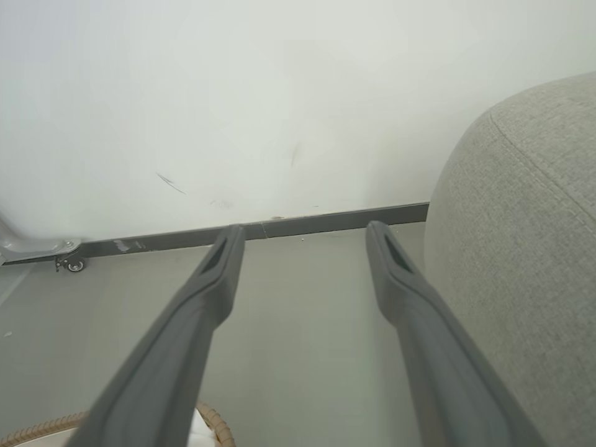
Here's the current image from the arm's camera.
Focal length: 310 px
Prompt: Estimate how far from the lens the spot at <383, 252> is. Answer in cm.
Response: 10 centimetres

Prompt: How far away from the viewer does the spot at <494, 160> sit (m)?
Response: 0.23 metres

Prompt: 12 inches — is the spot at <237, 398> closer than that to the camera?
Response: no

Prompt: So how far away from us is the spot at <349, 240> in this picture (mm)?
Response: 661 millimetres

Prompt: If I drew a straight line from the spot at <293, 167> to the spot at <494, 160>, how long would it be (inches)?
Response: 16 inches

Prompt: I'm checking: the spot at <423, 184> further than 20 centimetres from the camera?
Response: yes

